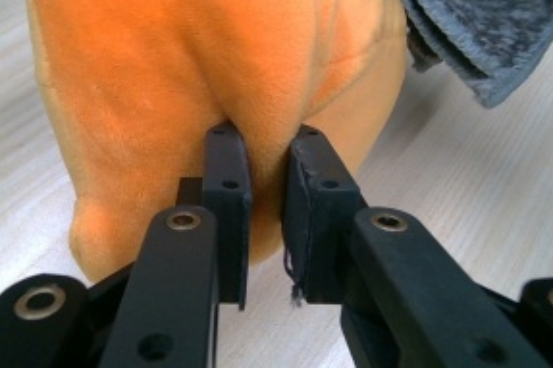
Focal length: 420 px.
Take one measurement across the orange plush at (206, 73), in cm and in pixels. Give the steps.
True size: about 10.2 cm
Endpoints: (43, 92), (403, 52)
Size in pixels = sqrt((403 - 43)^2 + (92 - 52)^2) = 362 px
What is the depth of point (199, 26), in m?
0.091
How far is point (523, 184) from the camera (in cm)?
19.3
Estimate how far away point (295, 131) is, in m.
0.098
